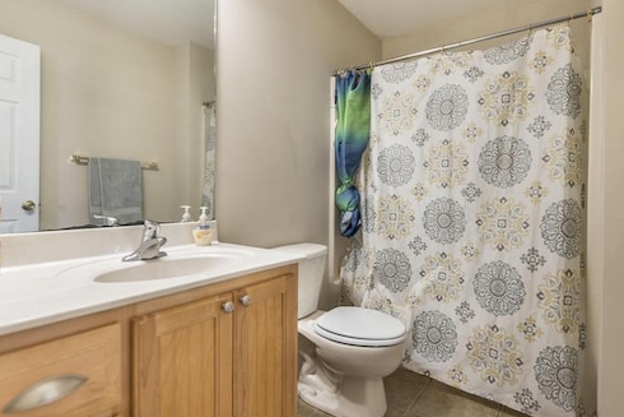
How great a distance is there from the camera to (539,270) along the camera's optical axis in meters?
1.38

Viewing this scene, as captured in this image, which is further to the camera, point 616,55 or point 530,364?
point 530,364

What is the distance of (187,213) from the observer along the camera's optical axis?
141cm

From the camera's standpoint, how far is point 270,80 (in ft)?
5.60

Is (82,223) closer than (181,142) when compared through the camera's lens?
Yes

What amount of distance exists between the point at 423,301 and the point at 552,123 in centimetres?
110

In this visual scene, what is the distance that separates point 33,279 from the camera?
0.88m

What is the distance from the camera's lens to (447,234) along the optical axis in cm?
165

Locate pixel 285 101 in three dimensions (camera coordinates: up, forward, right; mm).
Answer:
(611, 1802, -135)

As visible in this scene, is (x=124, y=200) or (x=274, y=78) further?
(x=274, y=78)

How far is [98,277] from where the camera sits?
0.98 meters

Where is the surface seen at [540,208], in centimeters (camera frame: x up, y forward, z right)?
(0, 136, 106)

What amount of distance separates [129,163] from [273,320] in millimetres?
784

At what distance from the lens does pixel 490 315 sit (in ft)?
5.01

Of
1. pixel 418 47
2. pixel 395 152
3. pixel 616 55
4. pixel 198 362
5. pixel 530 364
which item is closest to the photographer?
pixel 198 362

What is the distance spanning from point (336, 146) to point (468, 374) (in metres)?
1.48

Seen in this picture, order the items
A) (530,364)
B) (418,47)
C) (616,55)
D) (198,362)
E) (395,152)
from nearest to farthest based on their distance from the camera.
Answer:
(198,362), (616,55), (530,364), (395,152), (418,47)

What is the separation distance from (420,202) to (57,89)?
5.23 ft

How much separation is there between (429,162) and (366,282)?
814mm

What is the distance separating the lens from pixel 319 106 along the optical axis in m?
2.03

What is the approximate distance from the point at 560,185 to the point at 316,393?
155cm

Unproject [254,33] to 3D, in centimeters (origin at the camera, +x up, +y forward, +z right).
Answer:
(89, 162, -28)

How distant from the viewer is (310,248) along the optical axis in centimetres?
176
